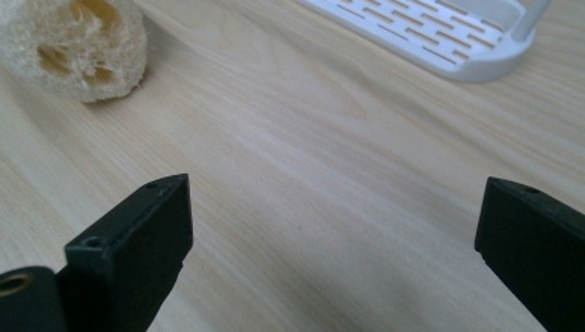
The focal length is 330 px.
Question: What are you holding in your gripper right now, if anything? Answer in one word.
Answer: Nothing

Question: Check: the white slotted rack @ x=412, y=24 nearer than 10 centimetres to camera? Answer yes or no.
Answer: no

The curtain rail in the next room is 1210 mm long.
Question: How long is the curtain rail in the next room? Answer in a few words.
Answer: 1210 mm long

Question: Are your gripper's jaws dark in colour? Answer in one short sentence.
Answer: Yes, they are black.

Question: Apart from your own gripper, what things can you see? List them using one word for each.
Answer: Loofah, rack, tabletop

